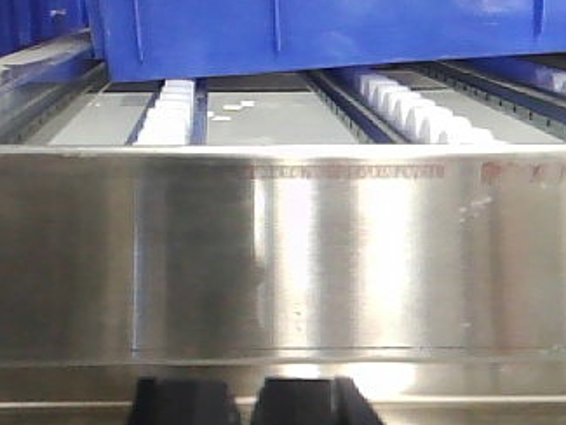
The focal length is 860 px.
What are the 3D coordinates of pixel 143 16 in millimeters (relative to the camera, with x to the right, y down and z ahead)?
(-97, -137, 600)

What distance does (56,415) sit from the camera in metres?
0.26

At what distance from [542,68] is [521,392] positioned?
1.434 feet

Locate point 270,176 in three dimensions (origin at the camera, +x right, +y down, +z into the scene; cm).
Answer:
(-0.3, -1.0, 24.8)

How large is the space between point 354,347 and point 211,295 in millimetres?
46

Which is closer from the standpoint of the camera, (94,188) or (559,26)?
(94,188)

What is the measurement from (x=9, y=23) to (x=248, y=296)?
503mm

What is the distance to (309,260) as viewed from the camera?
256 mm

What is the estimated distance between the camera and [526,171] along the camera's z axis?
9.93 inches

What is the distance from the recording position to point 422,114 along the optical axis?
0.49m

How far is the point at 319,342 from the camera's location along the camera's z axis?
10.28 inches

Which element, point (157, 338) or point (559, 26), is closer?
point (157, 338)

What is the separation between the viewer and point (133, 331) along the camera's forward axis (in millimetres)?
256

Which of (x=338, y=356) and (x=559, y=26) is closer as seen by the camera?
(x=338, y=356)

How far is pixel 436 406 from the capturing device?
27.0 centimetres

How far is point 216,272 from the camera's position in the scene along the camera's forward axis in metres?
0.25

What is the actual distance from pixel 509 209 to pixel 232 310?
0.281 ft

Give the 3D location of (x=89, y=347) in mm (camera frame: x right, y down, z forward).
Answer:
(-57, 40, 256)

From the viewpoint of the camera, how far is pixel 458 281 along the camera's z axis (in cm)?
26.1

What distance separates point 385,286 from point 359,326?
1.4cm

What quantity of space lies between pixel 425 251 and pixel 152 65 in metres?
0.40
